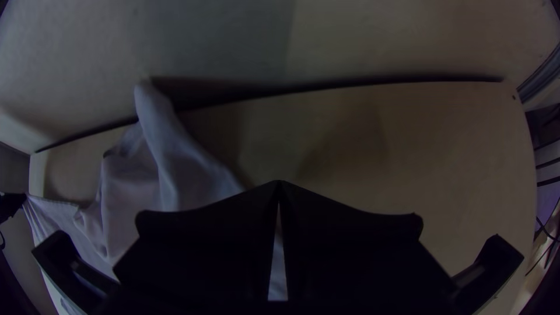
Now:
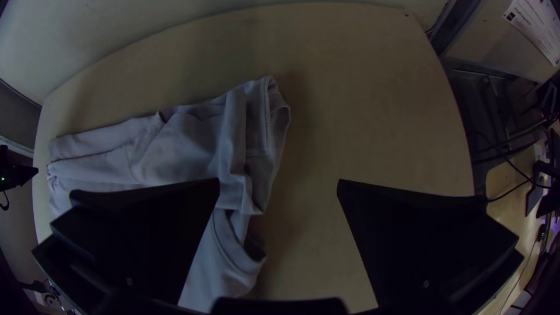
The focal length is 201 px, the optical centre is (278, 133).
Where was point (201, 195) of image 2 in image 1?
on the gripper
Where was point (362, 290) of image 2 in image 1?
out of view
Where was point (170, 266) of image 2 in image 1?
on the gripper
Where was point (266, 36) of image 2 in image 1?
hidden
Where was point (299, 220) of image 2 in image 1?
out of view
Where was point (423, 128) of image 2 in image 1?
out of view
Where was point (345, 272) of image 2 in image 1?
out of view
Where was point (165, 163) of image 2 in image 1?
out of view
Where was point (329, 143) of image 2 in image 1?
out of view
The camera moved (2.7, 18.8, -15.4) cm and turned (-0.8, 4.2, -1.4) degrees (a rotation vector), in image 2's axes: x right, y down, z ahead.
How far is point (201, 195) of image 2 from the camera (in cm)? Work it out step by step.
Same point in image 1: it moves with the camera, so can't triangulate
Depth by eye ≈ 8.6 cm
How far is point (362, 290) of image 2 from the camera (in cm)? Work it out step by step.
Same point in image 1: out of view, so can't triangulate
Depth by eye ≈ 16.7 cm
